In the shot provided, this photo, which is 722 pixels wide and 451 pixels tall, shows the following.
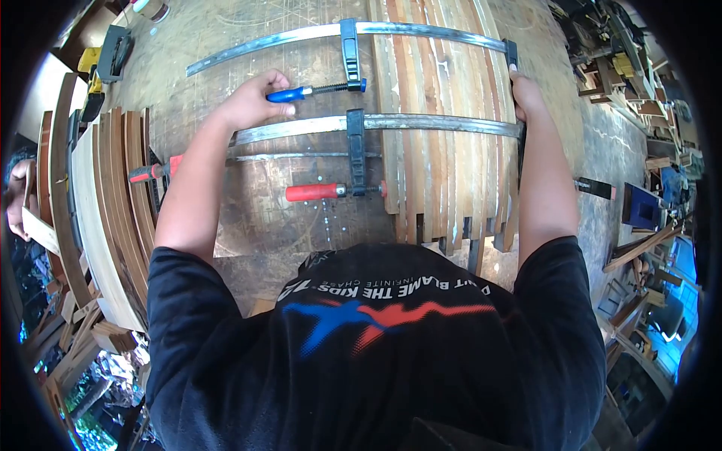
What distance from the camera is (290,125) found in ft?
1.128

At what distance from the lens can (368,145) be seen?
0.442 meters

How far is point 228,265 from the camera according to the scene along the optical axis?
143.3 cm

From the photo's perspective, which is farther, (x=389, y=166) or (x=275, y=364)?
(x=389, y=166)

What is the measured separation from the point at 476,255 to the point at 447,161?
202 millimetres

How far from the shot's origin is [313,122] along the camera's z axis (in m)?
0.342

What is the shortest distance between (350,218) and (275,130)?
0.236 m

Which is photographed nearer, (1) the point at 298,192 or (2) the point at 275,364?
(2) the point at 275,364

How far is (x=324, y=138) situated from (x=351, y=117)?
0.124m

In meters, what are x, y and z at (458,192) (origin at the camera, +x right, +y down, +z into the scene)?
(0.186, -0.073, 0.387)

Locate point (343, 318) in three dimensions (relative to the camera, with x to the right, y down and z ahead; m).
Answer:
(-0.013, 0.087, 0.225)

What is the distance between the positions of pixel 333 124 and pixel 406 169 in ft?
0.464

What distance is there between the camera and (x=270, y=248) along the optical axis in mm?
505

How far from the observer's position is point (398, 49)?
0.310 m

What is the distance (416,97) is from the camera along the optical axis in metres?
0.336

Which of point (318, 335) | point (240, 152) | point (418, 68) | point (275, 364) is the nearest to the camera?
point (275, 364)

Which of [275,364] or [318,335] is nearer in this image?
[275,364]

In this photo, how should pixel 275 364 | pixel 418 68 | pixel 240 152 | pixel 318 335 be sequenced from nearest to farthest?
pixel 275 364
pixel 318 335
pixel 418 68
pixel 240 152

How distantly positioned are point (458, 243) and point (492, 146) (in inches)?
7.84

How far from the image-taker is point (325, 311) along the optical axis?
231 millimetres

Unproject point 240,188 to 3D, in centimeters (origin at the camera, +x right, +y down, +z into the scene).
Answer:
(-25.6, -9.8, 46.3)

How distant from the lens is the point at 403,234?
0.407 m

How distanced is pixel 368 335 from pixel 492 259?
1644 millimetres
